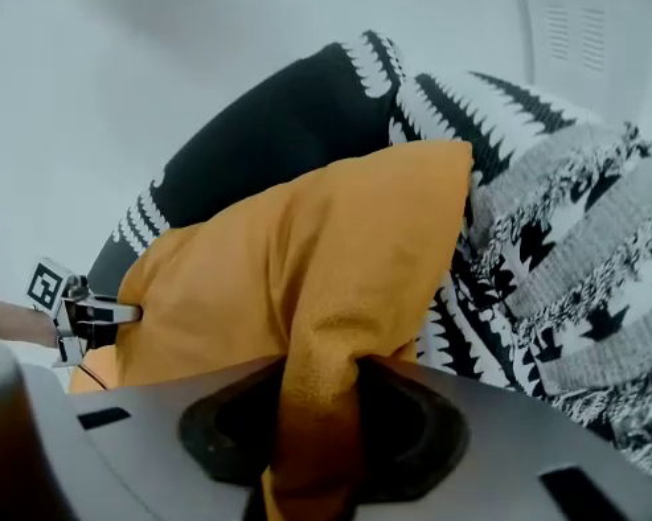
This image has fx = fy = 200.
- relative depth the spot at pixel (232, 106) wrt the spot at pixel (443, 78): 11.1 centimeters
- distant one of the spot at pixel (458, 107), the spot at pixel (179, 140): the spot at pixel (179, 140)
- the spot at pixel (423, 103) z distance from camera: 20.4 centimeters
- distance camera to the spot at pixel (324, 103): 27.2 centimeters
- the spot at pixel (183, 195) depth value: 35.4 centimeters
